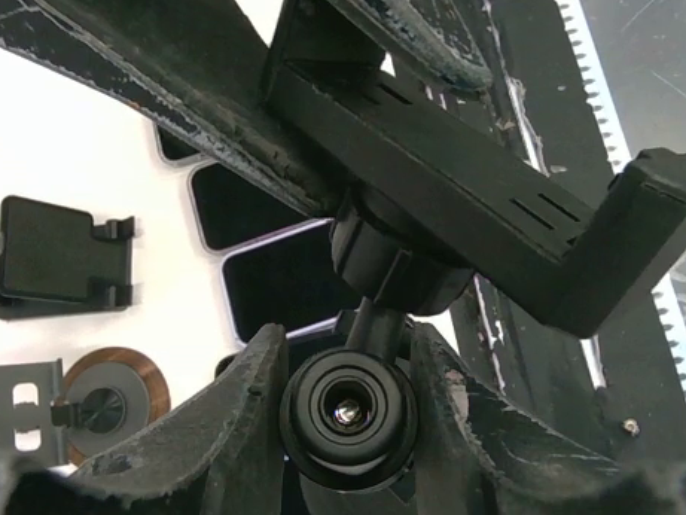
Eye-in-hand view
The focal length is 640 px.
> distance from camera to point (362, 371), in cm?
Maybe 10.8 cm.
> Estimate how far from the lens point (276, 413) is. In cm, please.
About 10.8 cm from the camera.
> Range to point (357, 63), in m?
Maybe 0.118 m.
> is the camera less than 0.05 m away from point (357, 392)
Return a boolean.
False
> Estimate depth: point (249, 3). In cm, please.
It's roughly 54.0 cm from the lens.
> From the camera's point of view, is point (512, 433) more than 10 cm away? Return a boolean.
False
